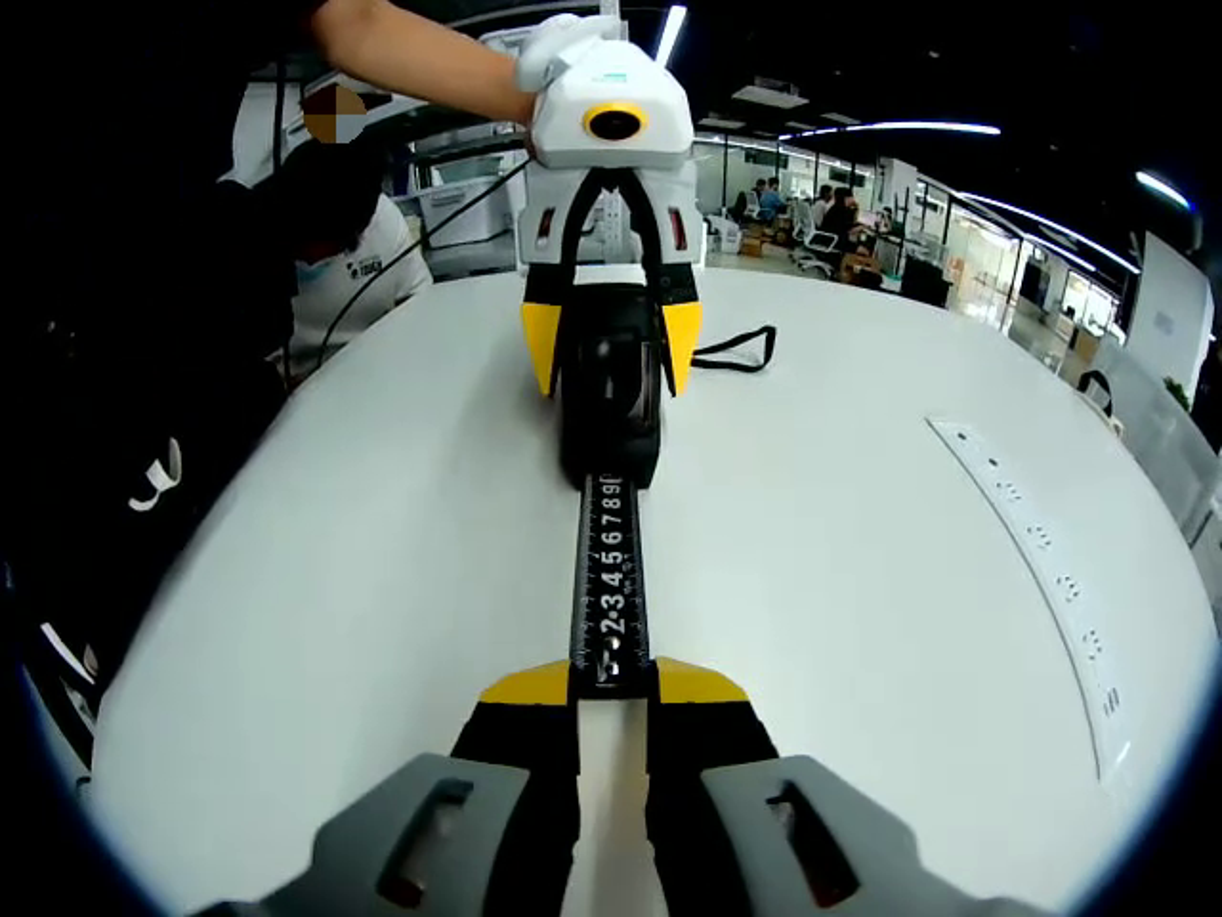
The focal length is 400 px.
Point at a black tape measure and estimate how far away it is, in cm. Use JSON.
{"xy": [608, 654], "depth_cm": 11.8}
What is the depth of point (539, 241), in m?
0.184
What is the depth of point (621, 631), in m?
0.125
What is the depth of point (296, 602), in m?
0.135
